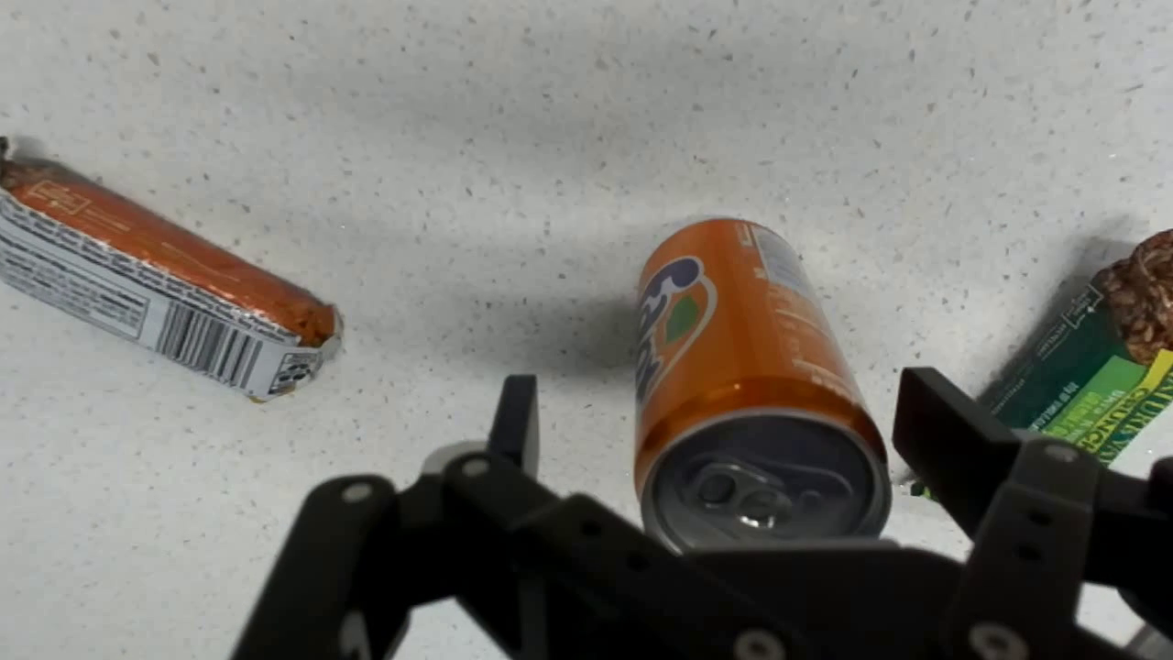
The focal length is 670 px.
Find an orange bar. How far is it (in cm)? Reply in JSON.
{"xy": [165, 284], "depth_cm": 22.2}
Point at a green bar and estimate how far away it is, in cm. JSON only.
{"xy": [1068, 386], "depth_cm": 21.6}
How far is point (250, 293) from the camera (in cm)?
22.6
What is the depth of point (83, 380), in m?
0.269
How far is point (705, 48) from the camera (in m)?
0.197
